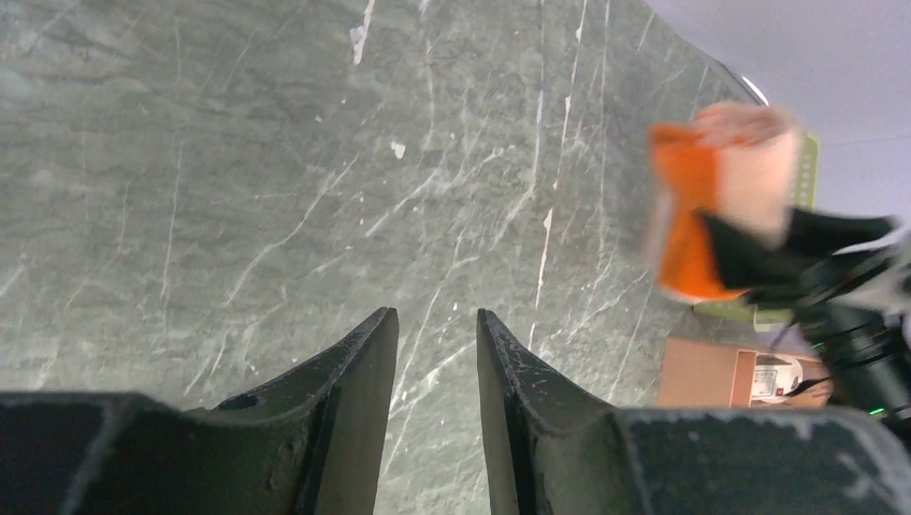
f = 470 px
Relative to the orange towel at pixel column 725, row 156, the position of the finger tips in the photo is lower.
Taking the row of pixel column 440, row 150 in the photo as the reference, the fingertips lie below it.
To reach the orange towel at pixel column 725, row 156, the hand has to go right.
